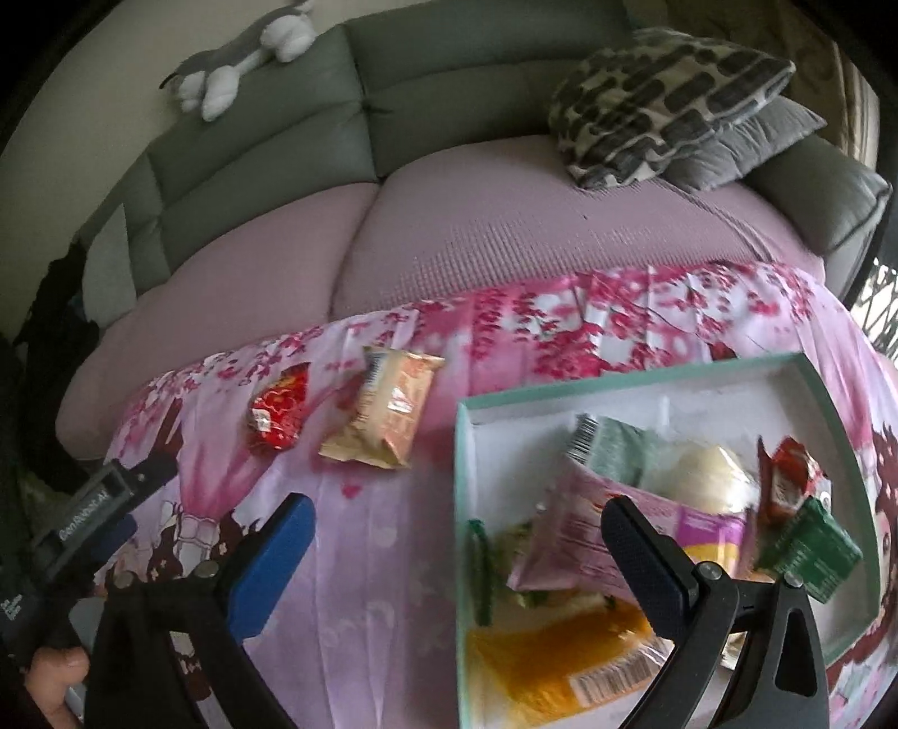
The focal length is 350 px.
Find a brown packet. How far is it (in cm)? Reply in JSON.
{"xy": [379, 436], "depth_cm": 21.8}
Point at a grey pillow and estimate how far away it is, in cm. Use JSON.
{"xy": [606, 117], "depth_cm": 32.8}
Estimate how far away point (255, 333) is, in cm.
41.2
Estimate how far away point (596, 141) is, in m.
0.347
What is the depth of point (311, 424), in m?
0.276
